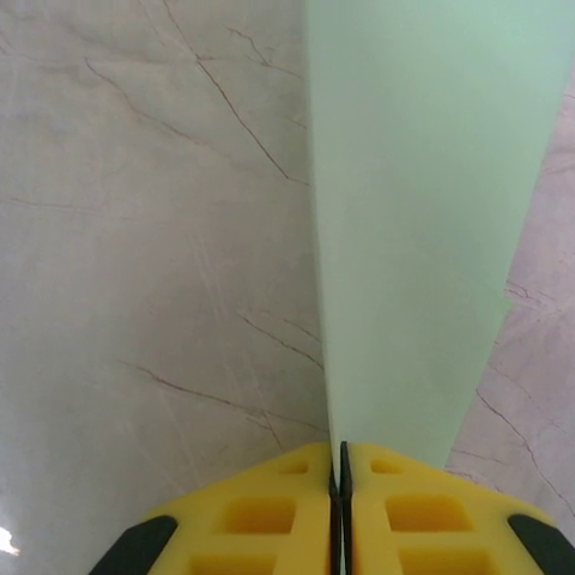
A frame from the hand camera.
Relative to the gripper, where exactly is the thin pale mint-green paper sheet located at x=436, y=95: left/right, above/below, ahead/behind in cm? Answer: right by 2.4 centimeters, up by 6.4 centimeters, forward by 5.7 centimeters
